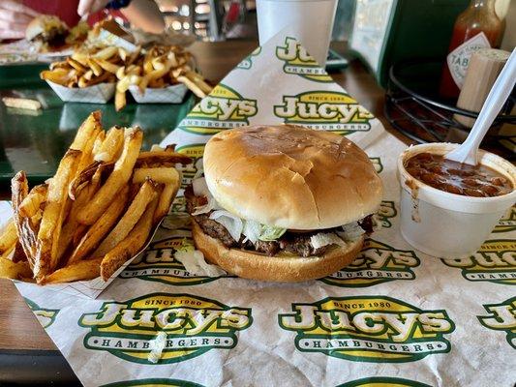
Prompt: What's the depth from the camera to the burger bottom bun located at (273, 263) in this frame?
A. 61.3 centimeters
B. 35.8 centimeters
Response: B

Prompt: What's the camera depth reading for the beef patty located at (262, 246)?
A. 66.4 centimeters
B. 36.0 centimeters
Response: B

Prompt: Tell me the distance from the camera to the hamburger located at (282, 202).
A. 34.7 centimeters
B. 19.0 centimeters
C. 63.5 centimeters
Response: A

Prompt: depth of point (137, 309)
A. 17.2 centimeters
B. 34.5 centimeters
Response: B

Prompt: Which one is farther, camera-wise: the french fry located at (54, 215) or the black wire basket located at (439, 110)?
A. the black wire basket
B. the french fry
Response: A

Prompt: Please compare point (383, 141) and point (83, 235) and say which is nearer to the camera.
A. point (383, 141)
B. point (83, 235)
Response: B

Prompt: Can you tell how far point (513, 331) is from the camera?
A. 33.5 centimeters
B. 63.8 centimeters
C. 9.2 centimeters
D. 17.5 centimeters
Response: A

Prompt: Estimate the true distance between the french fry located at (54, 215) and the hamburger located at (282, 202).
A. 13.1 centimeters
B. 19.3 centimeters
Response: A

